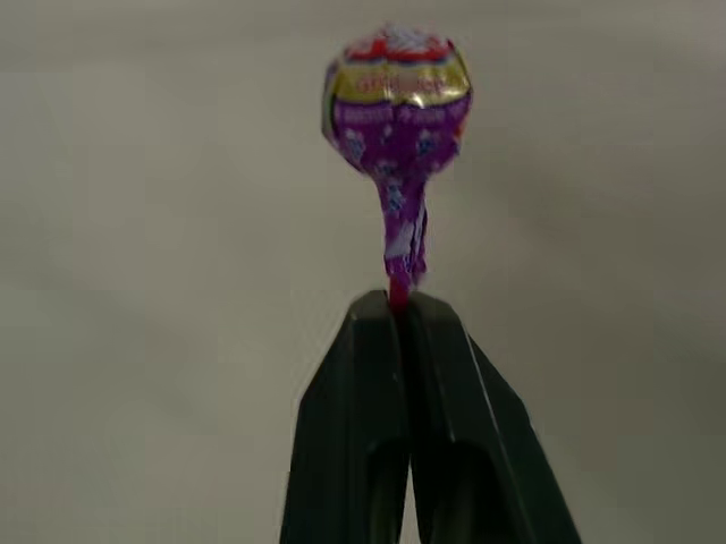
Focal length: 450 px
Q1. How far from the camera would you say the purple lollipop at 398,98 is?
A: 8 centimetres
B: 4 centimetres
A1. A

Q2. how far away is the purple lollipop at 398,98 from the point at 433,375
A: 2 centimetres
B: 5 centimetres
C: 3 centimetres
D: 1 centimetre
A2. B

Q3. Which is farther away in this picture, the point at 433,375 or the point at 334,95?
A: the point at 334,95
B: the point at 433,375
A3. A

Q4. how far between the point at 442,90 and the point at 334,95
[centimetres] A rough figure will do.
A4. 2 centimetres.

